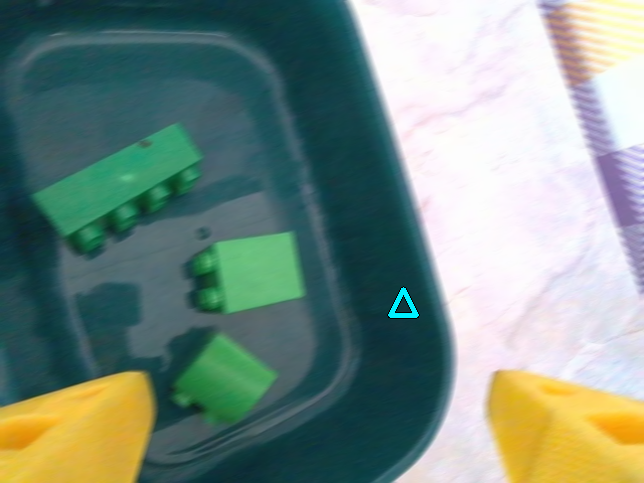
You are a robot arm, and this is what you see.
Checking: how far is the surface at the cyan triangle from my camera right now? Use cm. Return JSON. {"value_cm": 19.8}
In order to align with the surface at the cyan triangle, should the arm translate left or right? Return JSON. {"value": "right"}
